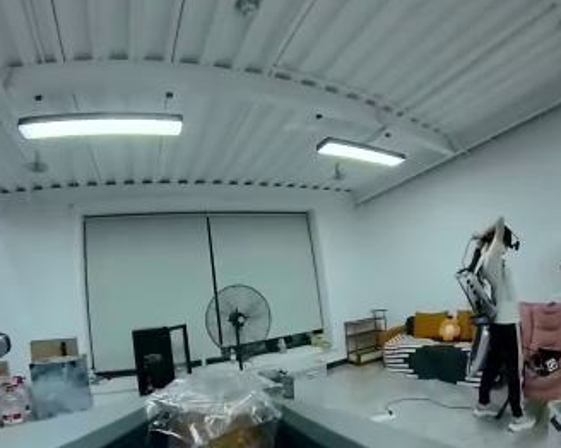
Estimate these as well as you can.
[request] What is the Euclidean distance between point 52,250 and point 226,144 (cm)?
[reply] Around 252.6 cm.
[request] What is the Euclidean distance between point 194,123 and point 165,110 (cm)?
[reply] Around 33.9 cm.
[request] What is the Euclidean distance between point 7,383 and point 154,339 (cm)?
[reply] Around 167.4 cm.
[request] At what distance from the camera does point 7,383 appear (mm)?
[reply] About 1320 mm from the camera.
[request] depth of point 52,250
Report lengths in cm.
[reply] About 245.9 cm from the camera.
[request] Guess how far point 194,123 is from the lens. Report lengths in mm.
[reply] Point 194,123 sits about 2342 mm away.
